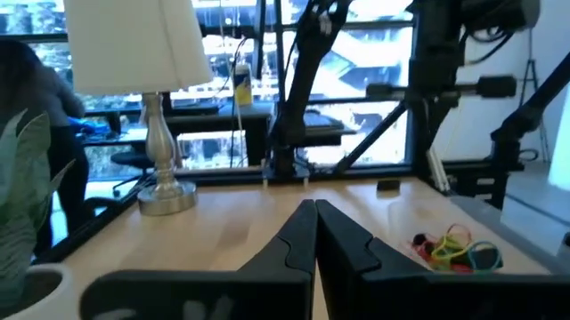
Distance from camera to the point at [257, 111]: does it exceed 190 cm?
Answer: No
Am I right that the point at [358, 42] is closer to the camera than the point at [69, 258], or not?
Answer: No
How far away does the point at [370, 156] sit from the point where this was shot? Report lengths in centimetres. Tell me briefly.
Answer: Depth: 85.7 cm.
What's the depth of the point at [120, 52] in this frame? Report lengths in centimetres. Answer in a sentence.
Answer: I'd say 47.6 cm.
What's the depth to the point at [345, 93]? Report lengths in centimetres. Tell me briefly.
Answer: Depth: 339.5 cm.
Distance of the point at [345, 103] from the lens? Report lengths in centimetres. Answer in a sentence.
Answer: The camera is 339.5 cm from the point at [345, 103].
